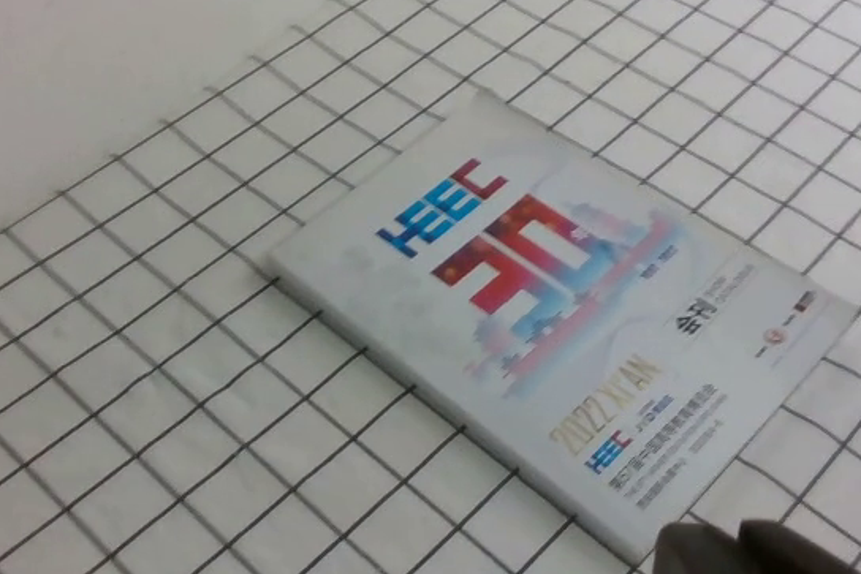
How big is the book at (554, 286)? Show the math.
Physical size ≈ 29.4 cm
Edges: (396, 159), (746, 440)
Apparent size = sqrt((746 - 396)^2 + (440 - 159)^2) = 449 px
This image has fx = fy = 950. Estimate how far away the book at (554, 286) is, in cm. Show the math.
Distance = focal length * physical size / apparent size = 950 * 29.4 / 449 = 62.2 cm
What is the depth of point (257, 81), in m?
0.73
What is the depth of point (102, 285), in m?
0.62
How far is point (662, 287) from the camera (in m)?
0.60
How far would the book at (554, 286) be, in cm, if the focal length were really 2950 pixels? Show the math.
Distance = focal length * physical size / apparent size = 2950 * 29.4 / 449 = 193.2 cm
